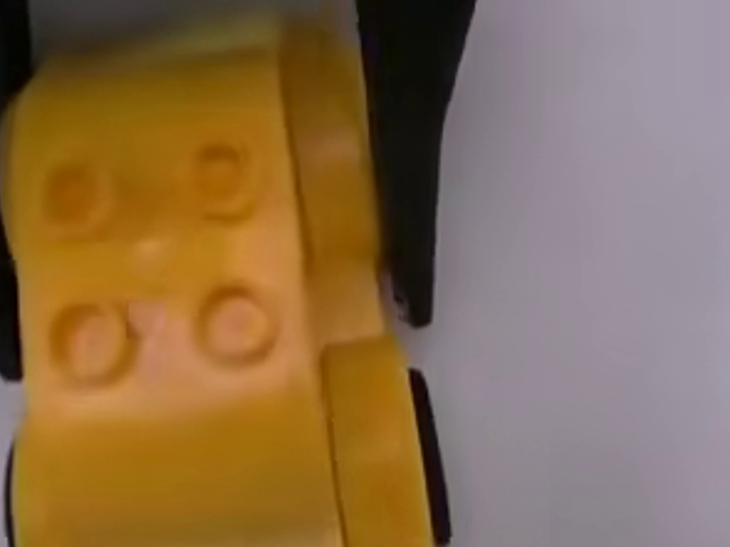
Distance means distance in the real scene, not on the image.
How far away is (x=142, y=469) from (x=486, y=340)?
0.237 ft

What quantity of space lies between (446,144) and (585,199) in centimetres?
2.6

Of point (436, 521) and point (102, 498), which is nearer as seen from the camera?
point (102, 498)

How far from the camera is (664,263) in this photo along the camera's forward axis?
168mm

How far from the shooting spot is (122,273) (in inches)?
4.32

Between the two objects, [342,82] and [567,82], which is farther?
[567,82]

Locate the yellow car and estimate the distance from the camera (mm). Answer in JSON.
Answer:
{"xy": [194, 444], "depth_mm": 110}

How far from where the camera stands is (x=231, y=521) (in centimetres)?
11.5

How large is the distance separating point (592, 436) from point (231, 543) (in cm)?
7.0

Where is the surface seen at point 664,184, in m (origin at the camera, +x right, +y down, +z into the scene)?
(0.052, -0.016, 0.171)

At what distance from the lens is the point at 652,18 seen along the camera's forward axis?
0.178 meters

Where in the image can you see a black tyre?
(429, 459)

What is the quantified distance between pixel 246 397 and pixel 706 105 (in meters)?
0.108

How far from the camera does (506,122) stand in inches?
6.86

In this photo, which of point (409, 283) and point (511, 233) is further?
point (511, 233)

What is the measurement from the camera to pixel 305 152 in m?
0.130

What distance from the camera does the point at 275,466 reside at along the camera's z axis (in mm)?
112

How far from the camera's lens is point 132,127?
0.374 feet

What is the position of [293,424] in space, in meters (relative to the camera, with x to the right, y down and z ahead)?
(-0.008, 0.017, 0.111)
